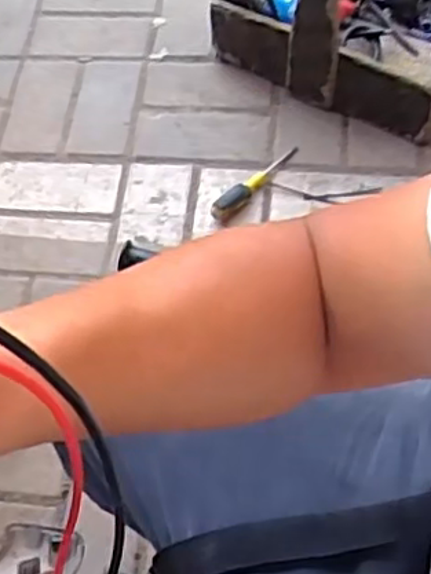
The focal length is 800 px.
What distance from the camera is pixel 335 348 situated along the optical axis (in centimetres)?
38.9

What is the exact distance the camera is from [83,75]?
4.051 feet

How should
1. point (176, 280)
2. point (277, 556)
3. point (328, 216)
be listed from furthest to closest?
1. point (277, 556)
2. point (328, 216)
3. point (176, 280)

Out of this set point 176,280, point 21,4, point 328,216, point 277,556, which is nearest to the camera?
point 176,280

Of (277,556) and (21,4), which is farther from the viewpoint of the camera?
(21,4)

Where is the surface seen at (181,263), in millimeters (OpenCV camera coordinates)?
(-16, -10, 357)

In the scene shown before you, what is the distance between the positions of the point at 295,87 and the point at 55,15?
0.42 metres

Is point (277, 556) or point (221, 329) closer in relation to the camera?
point (221, 329)

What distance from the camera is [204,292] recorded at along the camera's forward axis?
0.35 m

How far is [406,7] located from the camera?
3.930 ft

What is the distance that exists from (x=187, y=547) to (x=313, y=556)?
0.306 ft

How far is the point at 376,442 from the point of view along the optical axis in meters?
0.56

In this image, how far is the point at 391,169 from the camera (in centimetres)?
112.6

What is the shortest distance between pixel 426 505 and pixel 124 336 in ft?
0.96

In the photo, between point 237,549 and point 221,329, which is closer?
point 221,329

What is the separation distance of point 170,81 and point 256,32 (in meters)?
0.15

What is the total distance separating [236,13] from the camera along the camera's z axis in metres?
1.15

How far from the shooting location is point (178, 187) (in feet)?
3.66

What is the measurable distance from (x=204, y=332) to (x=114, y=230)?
76.6 centimetres

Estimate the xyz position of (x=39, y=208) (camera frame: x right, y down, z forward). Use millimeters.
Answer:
(-246, -108, 1105)

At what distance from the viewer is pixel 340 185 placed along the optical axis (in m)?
1.12

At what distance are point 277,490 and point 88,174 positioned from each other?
680 mm

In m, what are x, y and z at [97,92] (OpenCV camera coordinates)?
(-0.180, -0.291, 1.214)
